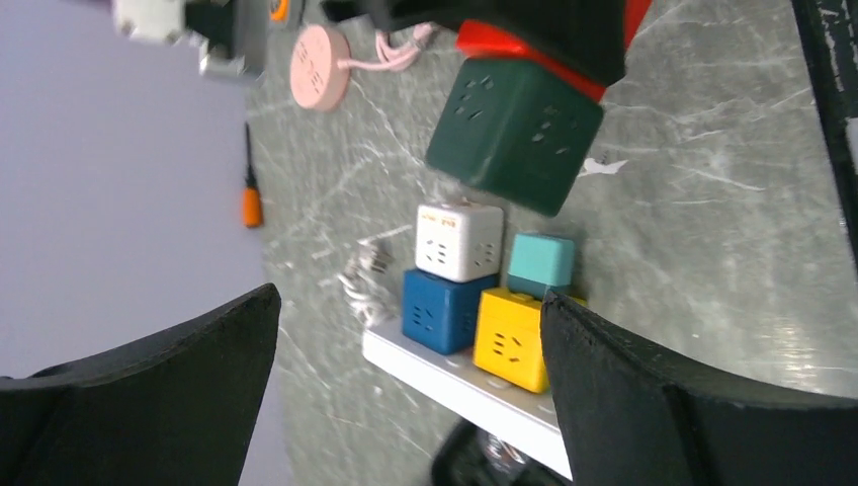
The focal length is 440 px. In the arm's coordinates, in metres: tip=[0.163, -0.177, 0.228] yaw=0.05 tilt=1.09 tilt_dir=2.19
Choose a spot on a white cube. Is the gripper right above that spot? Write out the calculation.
White cube: at (459, 228)
Going straight down, the gripper lands at: (648, 264)
Error right in the picture ≈ -0.121 m
Error up in the picture ≈ 0.023 m
Picture right, in the arm's axes = (cos(yaw), sin(yaw)) = (cos(0.05), sin(0.05)) = (0.999, 0.050)
Picture up, in the arm's axes = (-sin(yaw), cos(yaw)) = (-0.050, 0.999)
Move = error right × picture right + error up × picture up = -0.121 × (0.999, 0.050) + 0.023 × (-0.050, 0.999) = (-0.122, 0.017) m
New position = tip + move = (0.163, -0.177) + (-0.122, 0.017) = (0.041, -0.160) m
Distance to move = √((-0.122)² + 0.017²) = 0.123 m
Lined up (within 0.02 m)? 0.123 ≥ 0.02, so no
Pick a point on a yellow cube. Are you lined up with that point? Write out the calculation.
Yellow cube: at (508, 348)
Going straight down, the gripper lands at: (648, 264)
Error right in the picture ≈ -0.073 m
Error up in the picture ≈ -0.063 m
Picture right, in the arm's axes = (cos(yaw), sin(yaw)) = (cos(0.05), sin(0.05)) = (0.999, 0.050)
Picture up, in the arm's axes = (-sin(yaw), cos(yaw)) = (-0.050, 0.999)
Move = error right × picture right + error up × picture up = -0.073 × (0.999, 0.050) + (-0.063) × (-0.050, 0.999) = (-0.070, -0.067) m
New position = tip + move = (0.163, -0.177) + (-0.070, -0.067) = (0.093, -0.244) m
Distance to move = √((-0.070)² + (-0.067)²) = 0.097 m
Lined up (within 0.02 m)? 0.097 ≥ 0.02, so no
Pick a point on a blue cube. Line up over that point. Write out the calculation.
Blue cube: at (439, 301)
Going straight down, the gripper lands at: (648, 264)
Error right in the picture ≈ -0.137 m
Error up in the picture ≈ -0.036 m
Picture right, in the arm's axes = (cos(yaw), sin(yaw)) = (cos(0.05), sin(0.05)) = (0.999, 0.050)
Picture up, in the arm's axes = (-sin(yaw), cos(yaw)) = (-0.050, 0.999)
Move = error right × picture right + error up × picture up = -0.137 × (0.999, 0.050) + (-0.036) × (-0.050, 0.999) = (-0.135, -0.043) m
New position = tip + move = (0.163, -0.177) + (-0.135, -0.043) = (0.028, -0.220) m
Distance to move = √((-0.135)² + (-0.043)²) = 0.142 m
Lined up before moving (within 0.02 m)? 0.142 ≥ 0.02, so no
